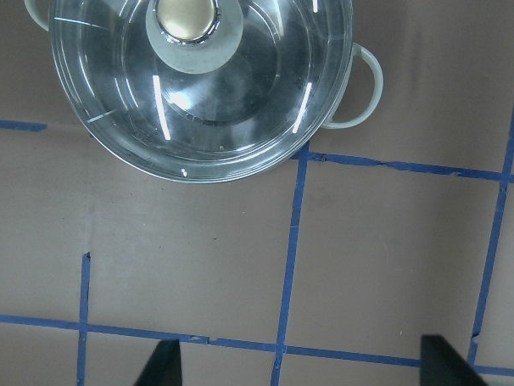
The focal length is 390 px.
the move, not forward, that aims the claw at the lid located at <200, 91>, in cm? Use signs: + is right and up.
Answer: [-8.5, 15.3]
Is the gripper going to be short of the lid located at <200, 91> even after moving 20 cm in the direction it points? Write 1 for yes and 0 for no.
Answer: 1
